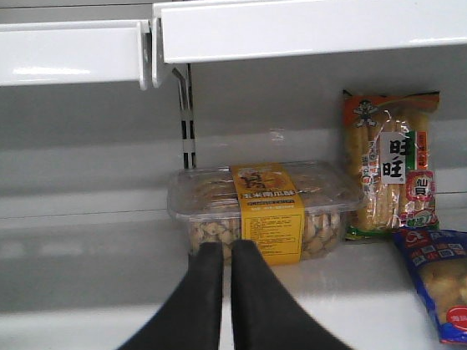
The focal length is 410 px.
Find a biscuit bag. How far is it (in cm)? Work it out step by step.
Position in the image: (385, 127)
Endpoints: (390, 96), (395, 228)
Apparent size = sqrt((395 - 390)^2 + (228 - 96)^2) = 132 px
Actual size ≈ 17.9 cm
Depth = focal length * actual size / apparent size = 410 * 17.9 / 132 = 55.6 cm
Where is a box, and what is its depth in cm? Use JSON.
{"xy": [203, 196], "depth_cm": 51.7}
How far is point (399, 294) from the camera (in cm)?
45.8
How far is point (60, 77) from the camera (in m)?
0.22
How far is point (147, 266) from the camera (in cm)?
53.8
